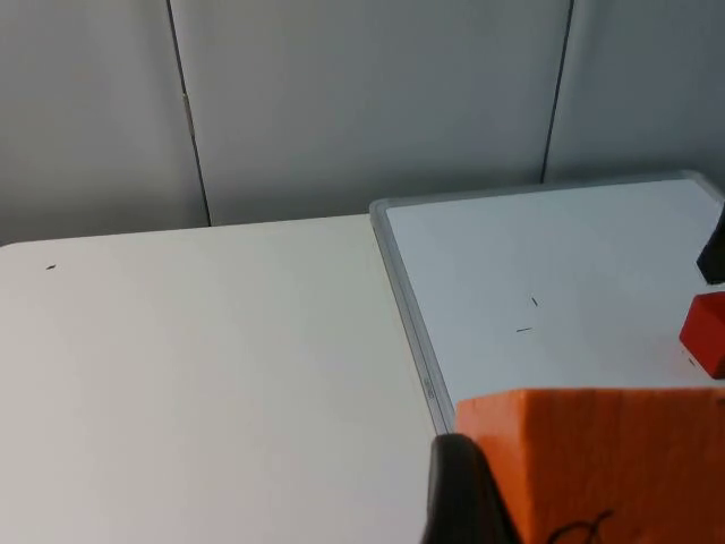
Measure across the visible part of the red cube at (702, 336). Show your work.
Real size ~ 5.9 cm
Opposite edges: (702, 295), (702, 366)
Size in the image = 366 - 295 = 71 px
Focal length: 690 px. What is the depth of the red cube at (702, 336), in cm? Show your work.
Distance = focal length * real size / size in the image = 690 * 5.9 / 71 = 57.3 cm
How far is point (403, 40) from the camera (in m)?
0.725
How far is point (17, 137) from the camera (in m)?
0.752
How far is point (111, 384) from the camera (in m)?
0.592
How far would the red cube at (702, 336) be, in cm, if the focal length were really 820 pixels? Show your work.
Distance = focal length * real size / size in the image = 820 * 5.9 / 71 = 68.1 cm
